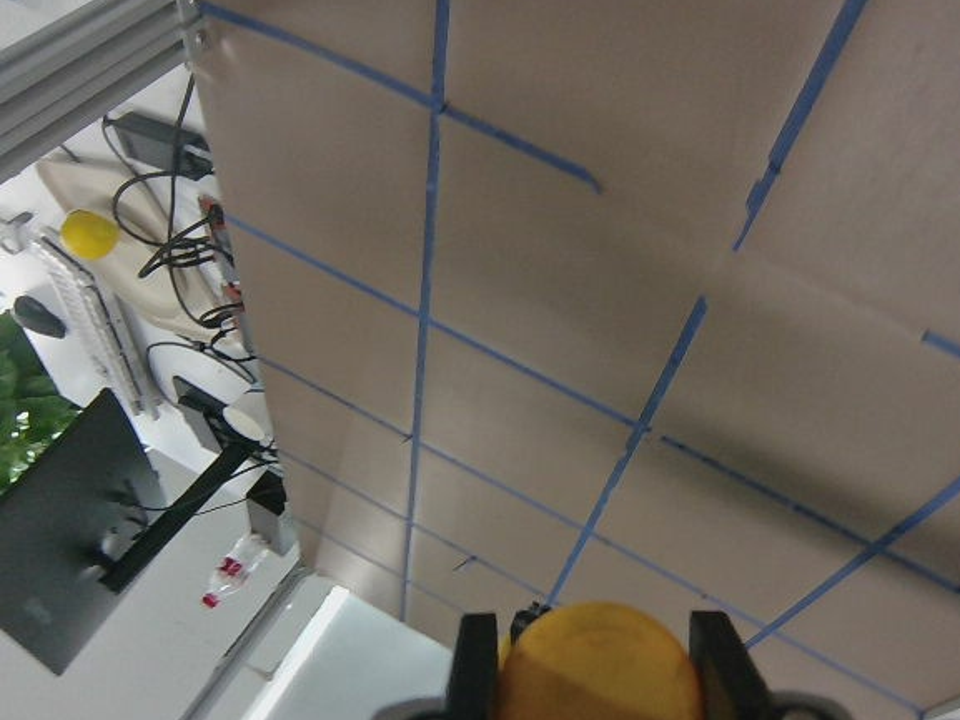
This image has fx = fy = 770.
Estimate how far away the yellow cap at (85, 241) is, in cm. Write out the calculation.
Real size ≈ 6.5 cm
Edges: (79, 257), (98, 214)
Size in pixels = √((98 - 79)² + (257 - 214)²) = 47 px
Distance = focal length × real size / size in pixels = 770 × 6.5 / 47 = 106.5 cm
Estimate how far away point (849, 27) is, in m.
0.406
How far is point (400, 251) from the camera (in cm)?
70.1
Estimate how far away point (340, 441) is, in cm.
104.4
